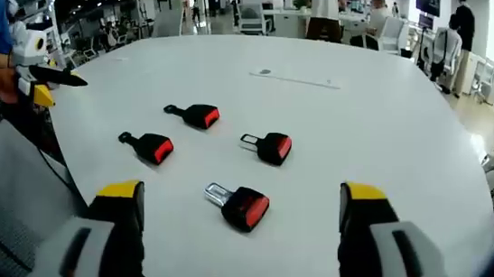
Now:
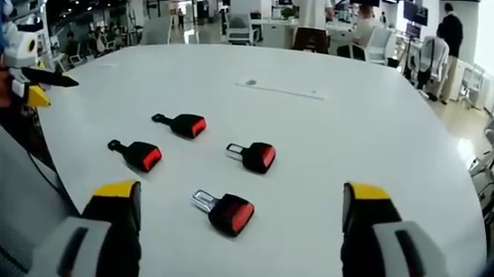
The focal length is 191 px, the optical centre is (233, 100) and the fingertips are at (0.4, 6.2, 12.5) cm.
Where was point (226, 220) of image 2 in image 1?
[239, 214]
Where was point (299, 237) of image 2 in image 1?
[315, 231]
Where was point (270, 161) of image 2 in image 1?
[286, 153]
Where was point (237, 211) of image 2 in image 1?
[251, 205]
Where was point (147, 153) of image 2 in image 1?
[158, 145]
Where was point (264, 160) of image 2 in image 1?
[279, 151]
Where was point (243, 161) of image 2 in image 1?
[258, 153]
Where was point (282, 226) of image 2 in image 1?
[297, 220]
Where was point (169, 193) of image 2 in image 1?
[181, 186]
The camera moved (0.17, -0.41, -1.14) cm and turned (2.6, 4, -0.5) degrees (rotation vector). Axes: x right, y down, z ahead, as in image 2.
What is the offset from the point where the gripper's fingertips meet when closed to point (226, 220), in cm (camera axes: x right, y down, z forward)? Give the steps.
Match in image 1: (239, 214)
Lens distortion: too large to triangulate
Estimated depth ≈ 20.2 cm
Right of the camera ≈ -0.9 cm
Down from the camera ≈ 14.8 cm
Offset = (right, down, depth) − fingertips = (-0.9, 14.8, 20.2) − (0.4, 6.2, 12.5) = (-1.3, 8.6, 7.7) cm
Would the fingertips close on that exact spot? no
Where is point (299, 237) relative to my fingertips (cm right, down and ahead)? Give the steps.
Match in image 1: (315, 231)
Lens distortion: too large to triangulate
Estimated depth ≈ 19.0 cm
Right of the camera ≈ 8.6 cm
Down from the camera ≈ 17.9 cm
Offset = (right, down, depth) − fingertips = (8.6, 17.9, 19.0) − (0.4, 6.2, 12.5) = (8.2, 11.7, 6.5) cm
Would the fingertips close on that exact spot? no
